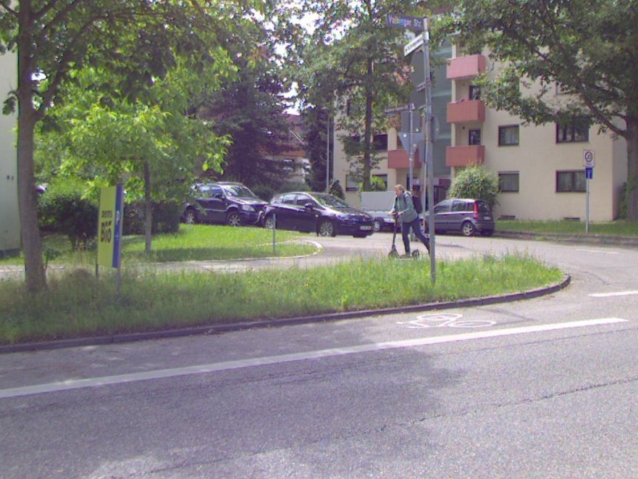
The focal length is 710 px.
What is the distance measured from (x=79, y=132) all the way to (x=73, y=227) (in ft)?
27.3

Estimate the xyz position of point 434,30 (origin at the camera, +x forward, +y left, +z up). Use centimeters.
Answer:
(3012, -494, 862)

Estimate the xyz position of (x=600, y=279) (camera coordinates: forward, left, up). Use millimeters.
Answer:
(13191, -5069, -670)

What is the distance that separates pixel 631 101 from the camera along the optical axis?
2956 cm

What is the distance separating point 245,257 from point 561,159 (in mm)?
31349

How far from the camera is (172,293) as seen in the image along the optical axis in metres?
9.05

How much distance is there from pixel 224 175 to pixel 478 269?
123ft

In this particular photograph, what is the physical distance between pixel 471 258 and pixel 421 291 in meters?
3.19

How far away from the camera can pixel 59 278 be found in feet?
30.0

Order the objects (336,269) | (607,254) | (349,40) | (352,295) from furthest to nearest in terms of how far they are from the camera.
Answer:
(349,40) > (607,254) > (336,269) > (352,295)

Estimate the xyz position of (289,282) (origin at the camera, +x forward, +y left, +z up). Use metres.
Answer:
(10.20, 0.43, -0.58)

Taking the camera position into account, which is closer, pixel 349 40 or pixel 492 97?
pixel 349 40

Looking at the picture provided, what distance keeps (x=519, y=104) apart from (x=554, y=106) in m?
1.62

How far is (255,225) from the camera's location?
75.5 ft

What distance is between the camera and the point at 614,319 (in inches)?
359

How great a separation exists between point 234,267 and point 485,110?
35.7 meters

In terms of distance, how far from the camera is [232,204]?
86.8ft

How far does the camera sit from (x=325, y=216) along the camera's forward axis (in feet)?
73.8

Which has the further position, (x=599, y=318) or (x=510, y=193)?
(x=510, y=193)

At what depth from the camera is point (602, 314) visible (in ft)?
30.9

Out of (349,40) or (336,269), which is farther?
(349,40)

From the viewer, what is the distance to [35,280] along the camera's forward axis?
27.8 ft

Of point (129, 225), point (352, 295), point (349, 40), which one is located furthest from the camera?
point (349, 40)
